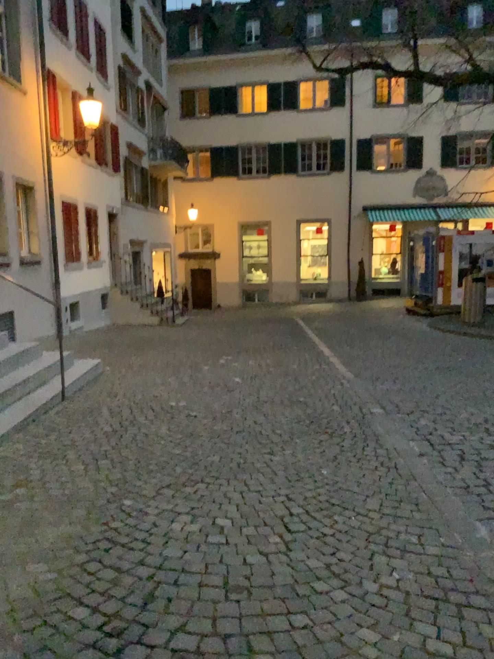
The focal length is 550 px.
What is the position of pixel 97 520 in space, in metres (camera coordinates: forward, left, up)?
(3.06, 0.83, -1.10)

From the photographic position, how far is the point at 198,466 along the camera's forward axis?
3.99m

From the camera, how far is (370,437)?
4.72 meters

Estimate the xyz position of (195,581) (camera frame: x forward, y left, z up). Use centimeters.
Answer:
(248, 23, -117)

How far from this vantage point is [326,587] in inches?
98.7

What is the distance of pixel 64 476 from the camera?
146 inches

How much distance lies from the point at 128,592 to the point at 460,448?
3037mm

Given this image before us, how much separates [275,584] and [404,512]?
1.18 meters

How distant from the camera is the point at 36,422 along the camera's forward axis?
484 cm

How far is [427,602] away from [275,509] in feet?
3.50

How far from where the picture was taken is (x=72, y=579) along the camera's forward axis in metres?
2.46

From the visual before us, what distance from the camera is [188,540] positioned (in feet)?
9.37

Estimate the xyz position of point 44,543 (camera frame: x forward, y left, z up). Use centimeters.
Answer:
(278, 103, -112)

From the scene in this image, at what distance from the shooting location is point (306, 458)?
166 inches

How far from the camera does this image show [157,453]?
13.9ft
